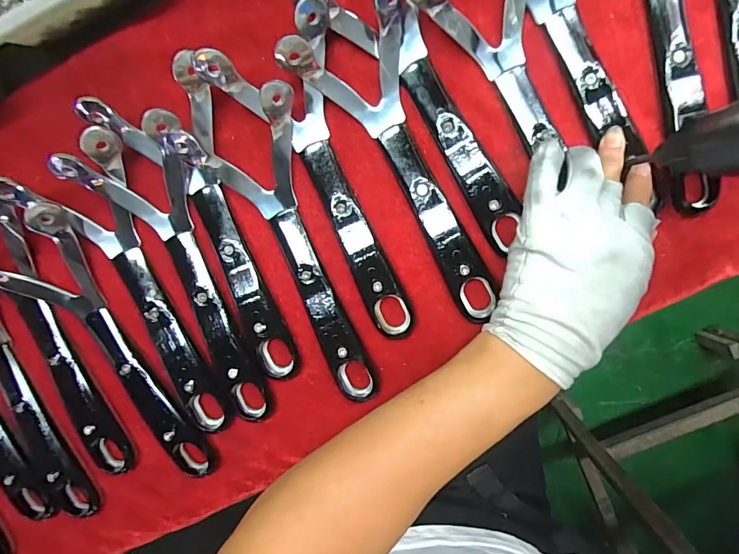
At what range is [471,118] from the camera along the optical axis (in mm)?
290

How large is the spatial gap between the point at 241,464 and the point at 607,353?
88.5 cm

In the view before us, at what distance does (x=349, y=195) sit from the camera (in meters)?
0.295

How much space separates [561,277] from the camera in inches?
9.14

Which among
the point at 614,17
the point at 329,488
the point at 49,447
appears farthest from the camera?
the point at 49,447

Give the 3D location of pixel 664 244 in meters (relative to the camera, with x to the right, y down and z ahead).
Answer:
(0.206, -0.023, 0.293)

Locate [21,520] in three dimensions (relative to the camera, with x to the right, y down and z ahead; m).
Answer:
(-0.284, 0.199, 0.343)

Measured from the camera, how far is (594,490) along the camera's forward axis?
89.0cm

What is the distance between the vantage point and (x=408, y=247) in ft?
0.995

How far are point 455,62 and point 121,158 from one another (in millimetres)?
238

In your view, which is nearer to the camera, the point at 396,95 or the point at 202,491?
the point at 396,95

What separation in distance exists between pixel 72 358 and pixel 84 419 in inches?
1.86

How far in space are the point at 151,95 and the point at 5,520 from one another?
1.180 feet

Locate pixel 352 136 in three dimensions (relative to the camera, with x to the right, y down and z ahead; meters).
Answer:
(-0.012, -0.098, 0.295)

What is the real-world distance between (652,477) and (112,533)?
42.04 inches

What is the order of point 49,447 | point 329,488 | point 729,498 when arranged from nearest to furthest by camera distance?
1. point 329,488
2. point 49,447
3. point 729,498

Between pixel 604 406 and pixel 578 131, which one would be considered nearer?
pixel 578 131

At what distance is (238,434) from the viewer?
325 mm

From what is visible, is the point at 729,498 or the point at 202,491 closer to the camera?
the point at 202,491

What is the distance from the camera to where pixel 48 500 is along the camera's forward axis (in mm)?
339

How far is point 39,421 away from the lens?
12.94 inches

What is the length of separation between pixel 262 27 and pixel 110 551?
0.439m

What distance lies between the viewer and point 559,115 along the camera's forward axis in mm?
285
